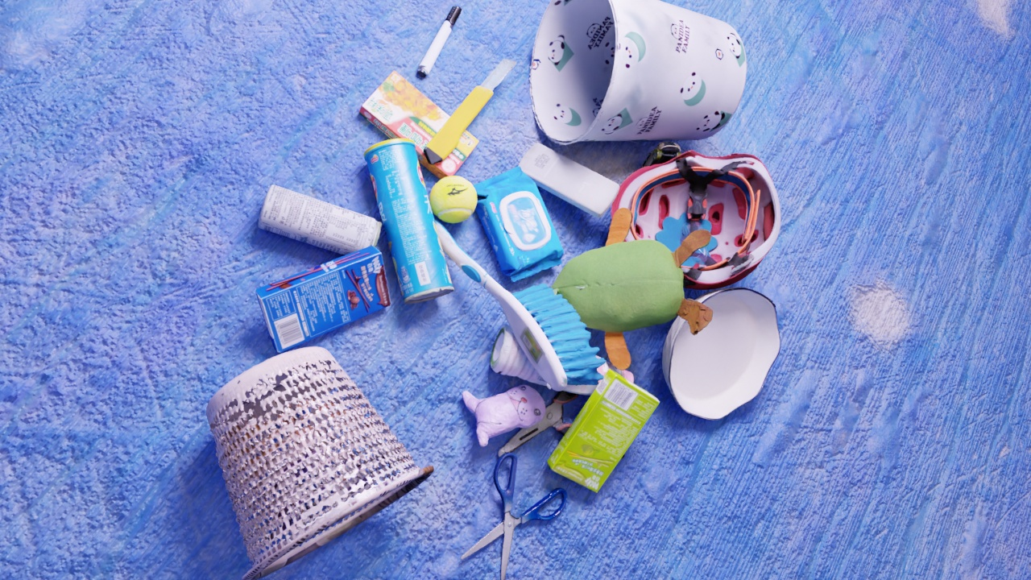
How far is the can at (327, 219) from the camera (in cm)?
94.6
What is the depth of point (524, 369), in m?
0.98
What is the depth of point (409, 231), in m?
0.95
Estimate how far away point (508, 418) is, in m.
0.97
